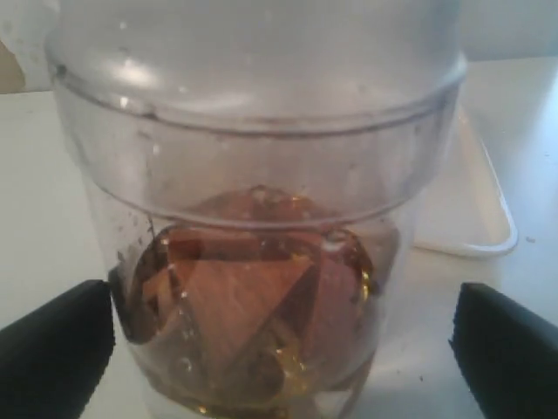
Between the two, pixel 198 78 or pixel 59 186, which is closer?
pixel 59 186

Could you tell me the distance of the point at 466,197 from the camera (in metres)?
0.321

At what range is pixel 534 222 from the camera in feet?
0.992

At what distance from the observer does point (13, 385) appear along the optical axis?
0.254ft

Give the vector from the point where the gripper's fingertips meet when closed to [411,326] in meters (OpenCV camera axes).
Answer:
(0.070, 0.041, 0.110)

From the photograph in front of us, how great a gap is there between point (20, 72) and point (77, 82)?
0.168ft

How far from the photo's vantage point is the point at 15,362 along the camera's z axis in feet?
0.257

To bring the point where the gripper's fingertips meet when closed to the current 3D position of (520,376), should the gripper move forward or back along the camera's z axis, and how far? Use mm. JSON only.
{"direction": "back", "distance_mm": 29}

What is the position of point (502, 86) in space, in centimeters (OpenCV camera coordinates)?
(27.0, -12.4, 52.1)

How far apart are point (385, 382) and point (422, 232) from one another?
0.371ft

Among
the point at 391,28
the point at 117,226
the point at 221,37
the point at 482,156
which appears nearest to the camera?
the point at 117,226

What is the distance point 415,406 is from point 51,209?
263 mm

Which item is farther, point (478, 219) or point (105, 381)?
point (478, 219)

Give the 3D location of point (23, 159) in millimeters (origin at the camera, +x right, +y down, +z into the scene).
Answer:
(-211, -26, 360)

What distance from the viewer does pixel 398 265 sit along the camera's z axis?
264 mm

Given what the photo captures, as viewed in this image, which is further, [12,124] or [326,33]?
[326,33]

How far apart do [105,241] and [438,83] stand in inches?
16.22

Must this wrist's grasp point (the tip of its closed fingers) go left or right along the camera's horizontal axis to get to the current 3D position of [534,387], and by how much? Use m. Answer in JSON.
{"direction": "right", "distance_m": 0.049}

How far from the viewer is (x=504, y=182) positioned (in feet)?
1.123

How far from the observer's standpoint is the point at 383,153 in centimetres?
37.8

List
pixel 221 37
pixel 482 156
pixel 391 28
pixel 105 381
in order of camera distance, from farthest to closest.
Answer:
pixel 391 28, pixel 221 37, pixel 482 156, pixel 105 381

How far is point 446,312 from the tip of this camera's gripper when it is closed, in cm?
15.2

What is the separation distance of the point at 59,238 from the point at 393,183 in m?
0.245

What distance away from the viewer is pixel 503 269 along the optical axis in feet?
0.862

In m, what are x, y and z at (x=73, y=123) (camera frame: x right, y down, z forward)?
(-0.196, -0.064, 0.415)

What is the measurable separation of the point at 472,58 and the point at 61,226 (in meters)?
0.551

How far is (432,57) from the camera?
550mm
